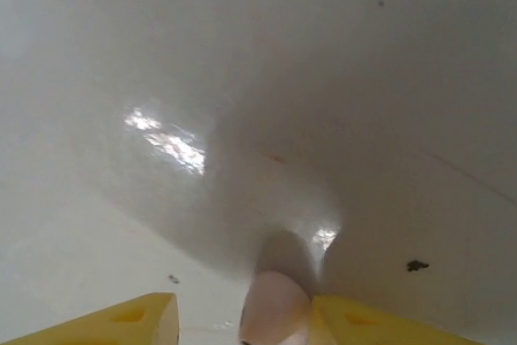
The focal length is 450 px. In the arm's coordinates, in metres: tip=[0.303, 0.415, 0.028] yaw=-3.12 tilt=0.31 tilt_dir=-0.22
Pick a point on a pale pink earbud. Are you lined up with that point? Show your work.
Pale pink earbud: pixel (275, 320)
Spot straight below the gripper: (244, 314)
Offset right in the image ~ 0.007 m
Offset up in the image ~ 0.003 m
Image right, in the arm's axes = (cos(yaw), sin(yaw)) = (cos(-3.12), sin(-3.12)) = (-1.000, -0.022)
Image up, in the arm's axes = (-sin(yaw), cos(yaw)) = (0.022, -1.000)
Move = offset right * image right + offset up * image up = 0.007 * (-1.000, -0.022) + 0.003 * (0.022, -1.000) = (-0.007, -0.003) m
New position = tip + move = (0.303, 0.415) + (-0.007, -0.003) = (0.296, 0.412) m
Distance to move = sqrt((-0.007)**2 + (-0.003)**2) = 0.008 m
Lined up (within 0.02 m)? 0.008 < 0.02, so yes
